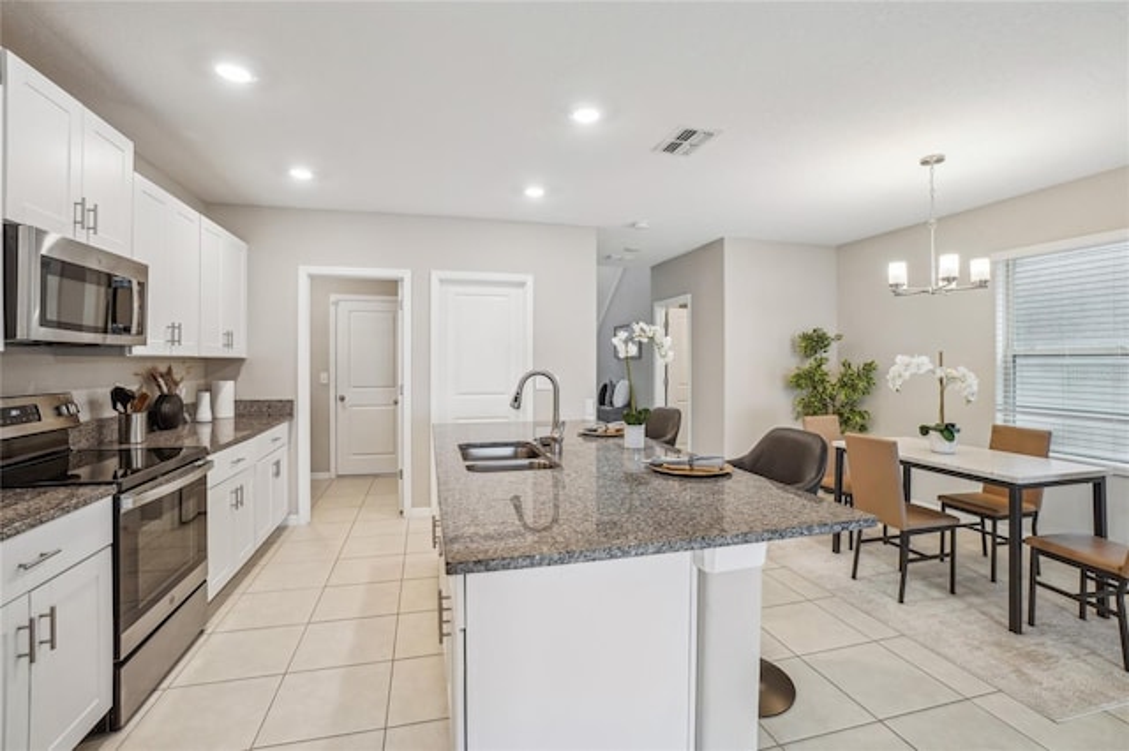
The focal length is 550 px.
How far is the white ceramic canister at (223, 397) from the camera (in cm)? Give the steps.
Edges: (223, 380), (223, 419)
Physical size ≈ 28.5 cm
Apparent size = 419 - 380 = 39 px
Distance from the camera = focal length × physical size / apparent size = 550 × 28.5 / 39 = 401.9 cm
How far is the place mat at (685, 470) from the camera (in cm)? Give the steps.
Edges: (650, 469), (733, 470)
Physical size ≈ 29.0 cm
Apparent size = √((733 - 650)² + (470 - 469)²) = 83 px
Distance from the camera = focal length × physical size / apparent size = 550 × 29.0 / 83 = 192.2 cm
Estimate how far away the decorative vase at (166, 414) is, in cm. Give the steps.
Edges: (165, 393), (165, 430)
Physical size ≈ 22.4 cm
Apparent size = 430 - 393 = 37 px
Distance from the camera = focal length × physical size / apparent size = 550 × 22.4 / 37 = 333.0 cm
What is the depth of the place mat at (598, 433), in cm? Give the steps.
Edges: (579, 433), (623, 433)
Physical size ≈ 24.1 cm
Apparent size = 623 - 579 = 44 px
Distance from the camera = focal length × physical size / apparent size = 550 × 24.1 / 44 = 301.2 cm
